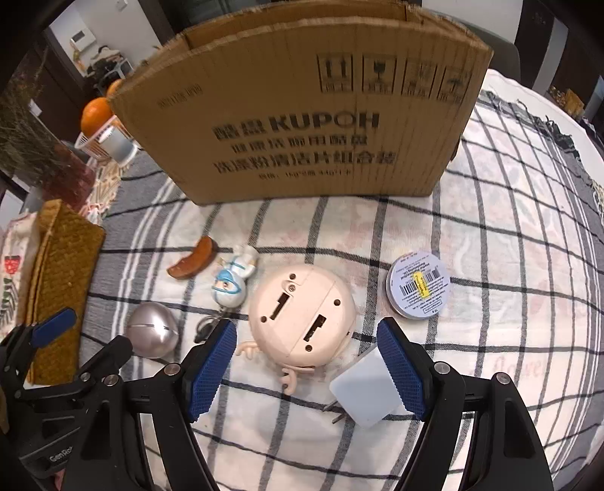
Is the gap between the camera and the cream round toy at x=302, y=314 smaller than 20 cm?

Yes.

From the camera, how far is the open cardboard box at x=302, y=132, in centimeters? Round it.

13

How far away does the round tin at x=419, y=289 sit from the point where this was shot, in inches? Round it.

6

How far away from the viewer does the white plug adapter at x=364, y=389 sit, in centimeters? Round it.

13

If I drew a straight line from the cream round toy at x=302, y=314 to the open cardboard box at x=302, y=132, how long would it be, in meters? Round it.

0.11

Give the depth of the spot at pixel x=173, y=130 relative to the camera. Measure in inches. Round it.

5

